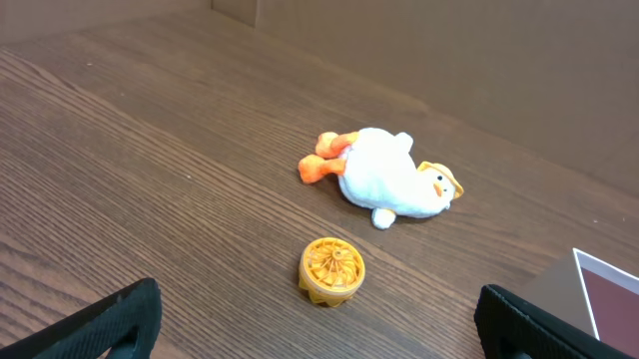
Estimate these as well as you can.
- Tool tip moves 60 mm along its heading. Still short of the yellow round toy @ (331, 263) afterwards?
- Yes.
- Where does the white plush duck @ (389, 187) sit, left or right, with respect to the gripper? Tell me briefly.
- From what I can see, right.
- How far away does the white plush duck @ (389, 187) sit from the point where this was shot? Tell me briefly.
- Somewhere near 309 mm.
